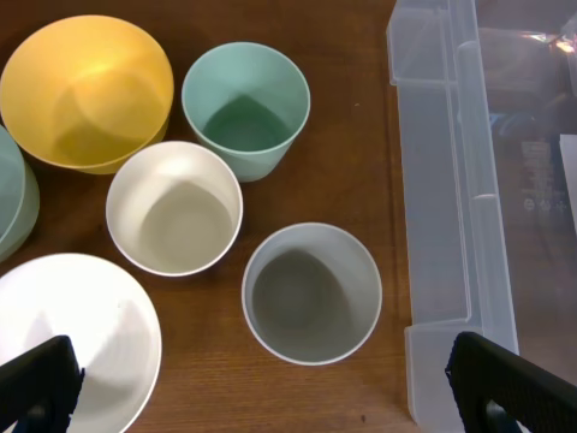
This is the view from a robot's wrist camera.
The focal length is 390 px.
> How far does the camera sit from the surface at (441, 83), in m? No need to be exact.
That's 0.24 m.
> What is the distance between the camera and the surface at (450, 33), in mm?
It's 226 mm away.
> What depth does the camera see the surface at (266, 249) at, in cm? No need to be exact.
23 cm or so.
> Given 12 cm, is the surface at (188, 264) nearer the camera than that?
No.
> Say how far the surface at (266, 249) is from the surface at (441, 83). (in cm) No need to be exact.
My estimate is 15 cm.
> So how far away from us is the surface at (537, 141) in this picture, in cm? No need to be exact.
It's roughly 35 cm from the lens.
